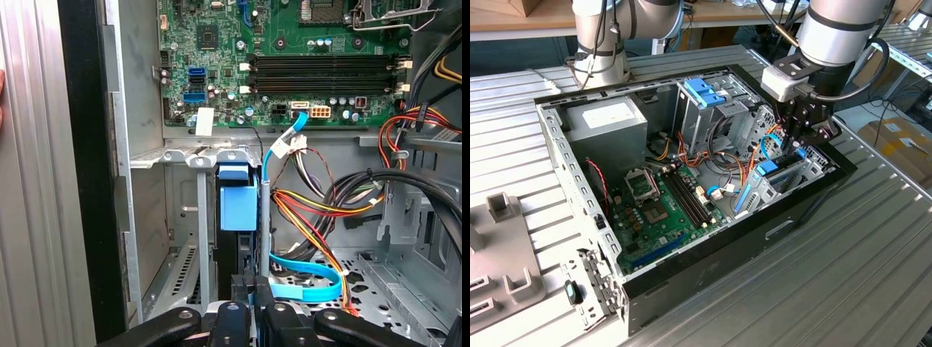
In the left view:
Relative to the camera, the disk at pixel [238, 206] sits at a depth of 16.5cm.
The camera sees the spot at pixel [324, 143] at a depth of 30.5cm.
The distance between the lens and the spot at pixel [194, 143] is 30.9cm.
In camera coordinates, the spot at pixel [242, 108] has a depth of 28.8cm.
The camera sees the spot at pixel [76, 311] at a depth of 36.3cm.
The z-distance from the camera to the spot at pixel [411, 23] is 25.6cm.
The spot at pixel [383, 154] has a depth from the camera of 27.8cm.
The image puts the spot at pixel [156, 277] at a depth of 25.5cm.
